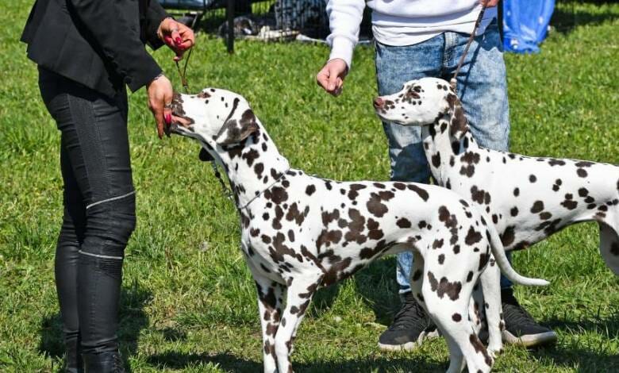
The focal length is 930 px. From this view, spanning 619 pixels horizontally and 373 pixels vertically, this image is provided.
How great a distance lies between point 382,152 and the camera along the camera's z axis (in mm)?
8477

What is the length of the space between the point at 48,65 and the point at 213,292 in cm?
233

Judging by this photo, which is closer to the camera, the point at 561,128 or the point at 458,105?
the point at 458,105

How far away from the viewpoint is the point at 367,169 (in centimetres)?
802

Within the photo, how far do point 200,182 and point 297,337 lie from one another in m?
2.67

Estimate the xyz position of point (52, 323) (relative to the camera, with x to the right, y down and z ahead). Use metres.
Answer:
(-1.52, 0.81, 5.53)

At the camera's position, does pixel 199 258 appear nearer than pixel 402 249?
No

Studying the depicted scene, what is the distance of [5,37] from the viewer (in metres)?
13.9

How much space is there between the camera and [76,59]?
3.98 metres

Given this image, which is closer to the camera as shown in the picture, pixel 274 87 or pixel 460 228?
pixel 460 228

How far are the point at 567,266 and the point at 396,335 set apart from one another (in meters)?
1.50

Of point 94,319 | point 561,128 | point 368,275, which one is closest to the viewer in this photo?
point 94,319

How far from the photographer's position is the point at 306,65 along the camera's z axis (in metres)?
11.9

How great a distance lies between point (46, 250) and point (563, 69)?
763 centimetres

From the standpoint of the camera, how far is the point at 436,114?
16.0 ft

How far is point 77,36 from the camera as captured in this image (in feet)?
13.1

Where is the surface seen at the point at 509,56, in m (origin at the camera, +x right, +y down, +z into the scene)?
(2.72, -1.77, 12.74)

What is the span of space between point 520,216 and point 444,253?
35.2 inches

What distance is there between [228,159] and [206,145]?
120mm

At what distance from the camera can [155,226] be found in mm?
6801

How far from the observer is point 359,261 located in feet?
14.2

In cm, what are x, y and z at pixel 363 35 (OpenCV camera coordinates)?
(83, -230, 1422)

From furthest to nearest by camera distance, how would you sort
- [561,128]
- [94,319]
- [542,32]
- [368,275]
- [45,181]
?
[542,32] > [561,128] > [45,181] > [368,275] > [94,319]
